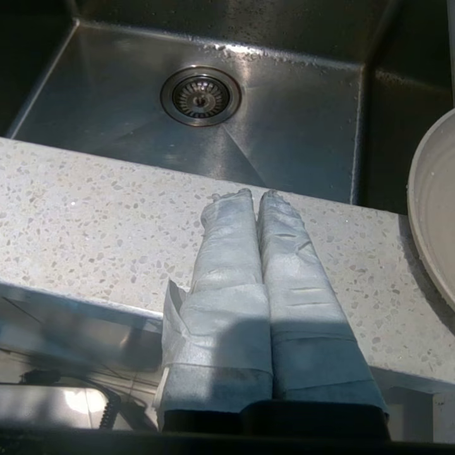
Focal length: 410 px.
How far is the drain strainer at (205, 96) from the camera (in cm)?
59.4
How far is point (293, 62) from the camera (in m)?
0.614
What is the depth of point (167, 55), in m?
0.621
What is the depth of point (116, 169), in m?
0.264
